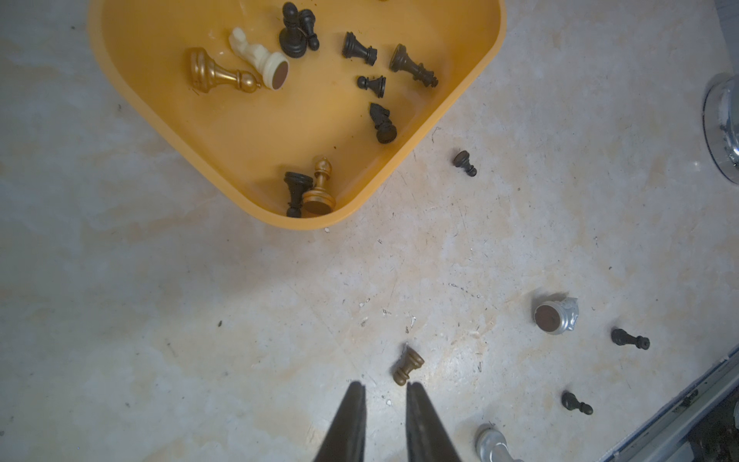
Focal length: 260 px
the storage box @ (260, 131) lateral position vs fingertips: left: 0.088 metres
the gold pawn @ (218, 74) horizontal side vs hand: left
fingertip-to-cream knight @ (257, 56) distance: 0.213 metres
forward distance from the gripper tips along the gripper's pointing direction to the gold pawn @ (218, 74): 0.148 metres
